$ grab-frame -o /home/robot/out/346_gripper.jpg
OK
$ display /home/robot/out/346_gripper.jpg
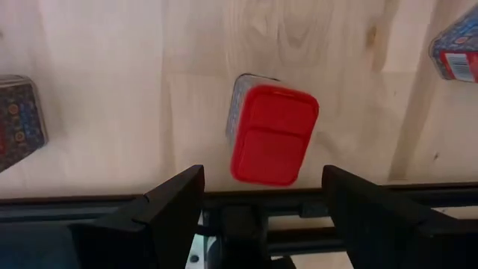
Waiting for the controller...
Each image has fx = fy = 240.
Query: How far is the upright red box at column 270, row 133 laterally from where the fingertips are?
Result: I'd say 0.007m to the right.
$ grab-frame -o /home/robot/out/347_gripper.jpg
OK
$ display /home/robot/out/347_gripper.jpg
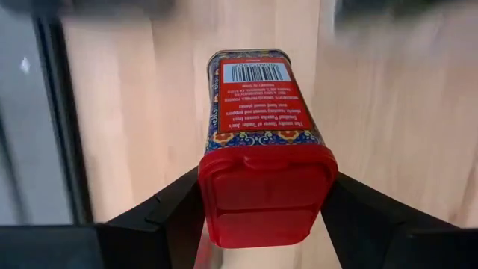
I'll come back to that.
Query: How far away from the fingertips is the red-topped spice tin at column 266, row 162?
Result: 0.036m in a straight line.
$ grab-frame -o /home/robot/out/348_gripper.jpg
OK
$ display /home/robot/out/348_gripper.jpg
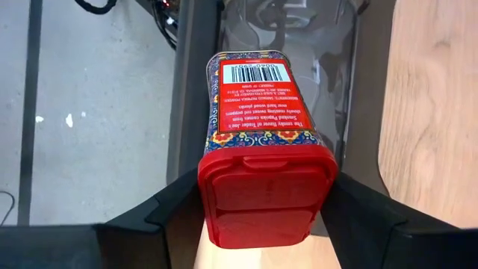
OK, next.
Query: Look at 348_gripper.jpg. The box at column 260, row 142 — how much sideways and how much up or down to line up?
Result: About 0.003m to the left and 0.026m up.
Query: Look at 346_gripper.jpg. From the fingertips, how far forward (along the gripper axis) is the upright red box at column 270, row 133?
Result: 0.040m more.
